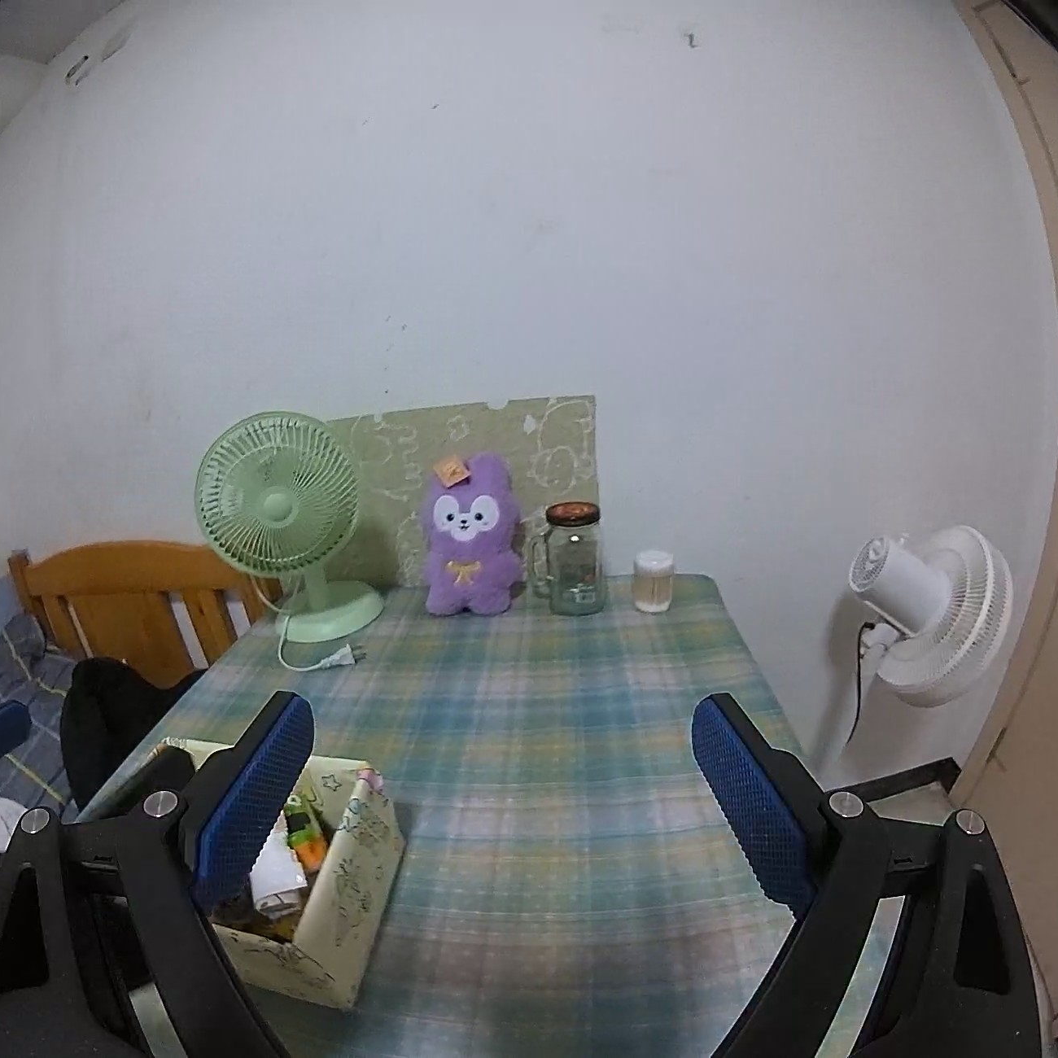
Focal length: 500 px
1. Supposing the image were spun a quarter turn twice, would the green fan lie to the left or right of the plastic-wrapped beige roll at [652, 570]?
right
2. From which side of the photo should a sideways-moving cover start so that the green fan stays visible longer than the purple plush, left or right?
right
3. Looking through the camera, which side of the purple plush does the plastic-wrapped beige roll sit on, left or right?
right
